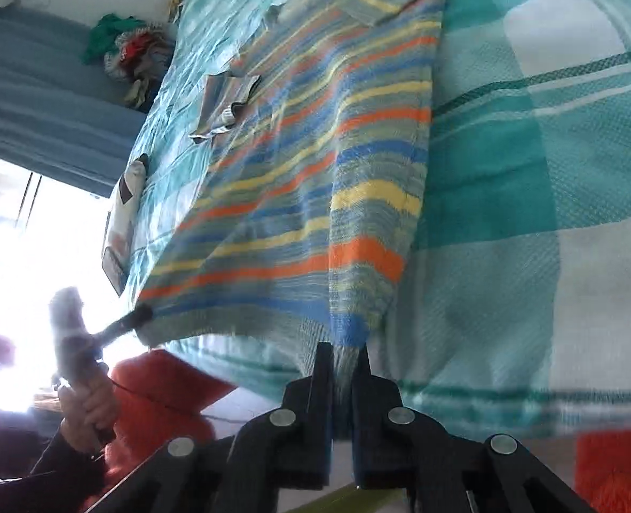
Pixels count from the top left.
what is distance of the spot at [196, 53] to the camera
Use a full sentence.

Looking through the camera, the spot at [196, 53] is about 88.7 cm away.

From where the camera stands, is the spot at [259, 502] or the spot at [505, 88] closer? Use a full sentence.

Between the spot at [259, 502] and the spot at [505, 88], the one that comes first in depth is the spot at [259, 502].

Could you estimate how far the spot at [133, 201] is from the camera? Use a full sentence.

The camera sees the spot at [133, 201] at a depth of 79.6 cm.

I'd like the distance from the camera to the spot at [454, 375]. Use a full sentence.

The distance from the camera to the spot at [454, 375] is 12.3 cm.

